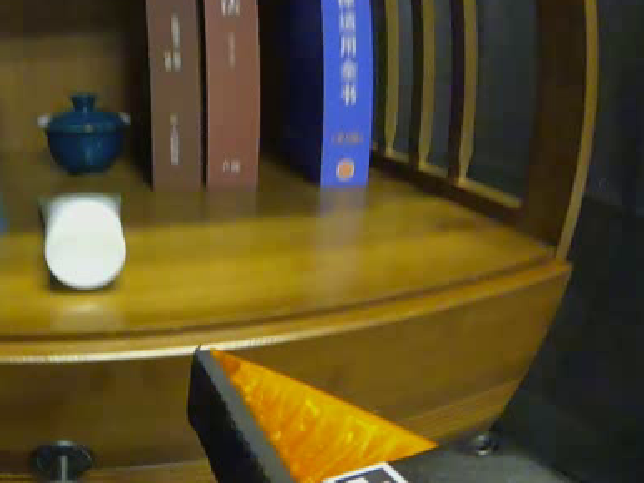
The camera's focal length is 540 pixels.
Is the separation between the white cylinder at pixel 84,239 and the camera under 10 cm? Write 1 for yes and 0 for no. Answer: 0
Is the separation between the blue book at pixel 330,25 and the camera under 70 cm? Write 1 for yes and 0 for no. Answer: 1
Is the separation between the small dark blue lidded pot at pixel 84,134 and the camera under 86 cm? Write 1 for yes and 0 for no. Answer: 1
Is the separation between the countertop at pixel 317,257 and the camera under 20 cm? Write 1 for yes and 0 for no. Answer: 0
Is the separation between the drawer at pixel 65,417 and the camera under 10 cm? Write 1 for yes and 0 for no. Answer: 0
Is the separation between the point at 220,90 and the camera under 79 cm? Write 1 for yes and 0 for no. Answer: 1
